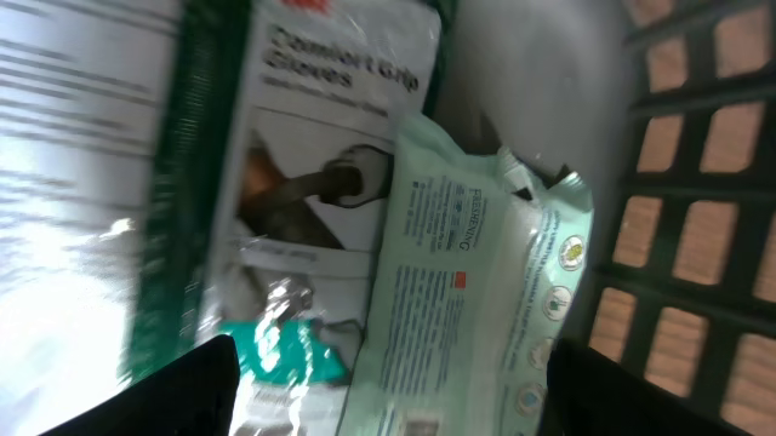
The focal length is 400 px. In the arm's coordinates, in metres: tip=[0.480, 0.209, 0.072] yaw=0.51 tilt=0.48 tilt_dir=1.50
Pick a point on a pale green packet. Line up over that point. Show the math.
Pale green packet: pixel (480, 268)
Going straight down, the gripper lands at: (357, 312)
Gap right in the picture ≈ 0.039 m
Gap up in the picture ≈ 0.016 m
Picture right, in the arm's axes = (cos(yaw), sin(yaw)) = (cos(0.51), sin(0.51)) = (0.873, 0.488)
Picture up, in the arm's axes = (-sin(yaw), cos(yaw)) = (-0.488, 0.873)
Move = gap right × picture right + gap up × picture up = 0.039 × (0.873, 0.488) + 0.016 × (-0.488, 0.873) = (0.026, 0.033) m
Goal = tip + move = (0.480, 0.209) + (0.026, 0.033) = (0.506, 0.242) m
Length of the move = √(0.026² + 0.033²) = 0.042 m
Lined up to begin with (within 0.02 m)? 0.042 ≥ 0.02, so no
